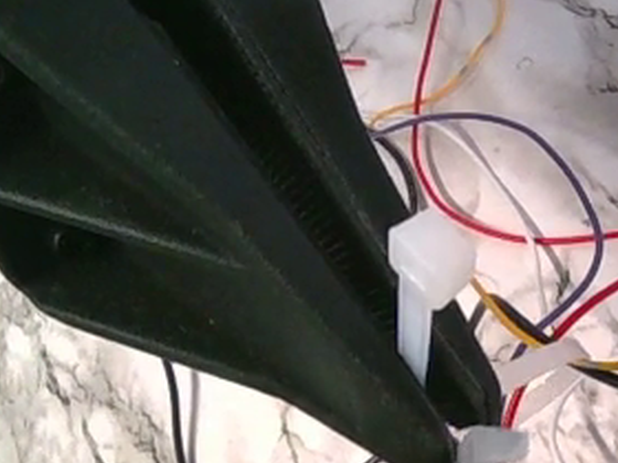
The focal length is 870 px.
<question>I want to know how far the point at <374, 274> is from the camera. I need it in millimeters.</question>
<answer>Roughly 108 mm.</answer>
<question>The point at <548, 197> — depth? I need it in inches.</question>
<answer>Roughly 9.8 in.</answer>
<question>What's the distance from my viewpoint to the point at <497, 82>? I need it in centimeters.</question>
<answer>Roughly 27.9 cm.</answer>
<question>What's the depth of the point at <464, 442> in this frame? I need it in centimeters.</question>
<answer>Roughly 11.7 cm.</answer>
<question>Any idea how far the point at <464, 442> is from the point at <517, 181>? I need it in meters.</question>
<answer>Roughly 0.154 m.</answer>
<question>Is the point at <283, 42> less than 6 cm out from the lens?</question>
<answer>No.</answer>
